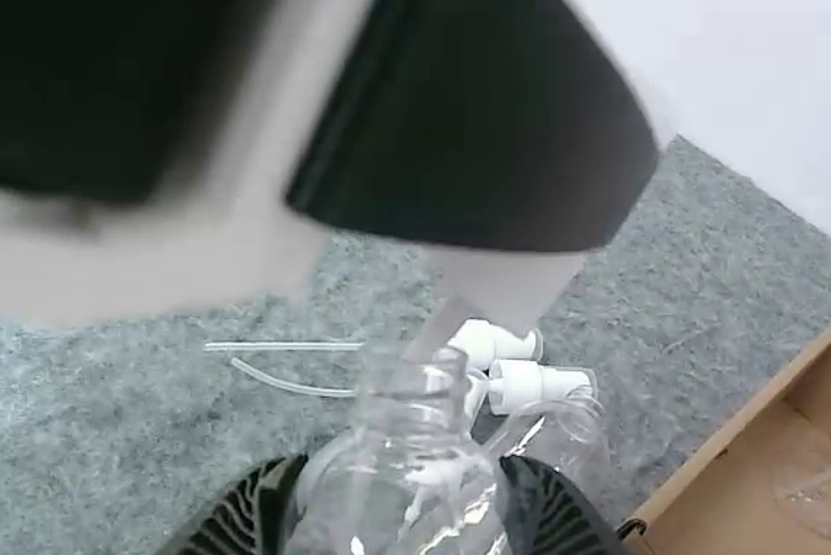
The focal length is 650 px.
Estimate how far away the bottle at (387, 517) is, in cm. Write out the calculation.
Real size ≈ 3.8 cm
Edge pixels: (288, 517), (505, 517)
Size in pixels = 505 − 288 = 217 px
Distance = focal length × real size ÷ size in pixels = 650 × 3.8 ÷ 217 = 11.4 cm
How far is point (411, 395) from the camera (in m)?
0.111
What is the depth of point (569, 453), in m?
0.279
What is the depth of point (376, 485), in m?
0.114
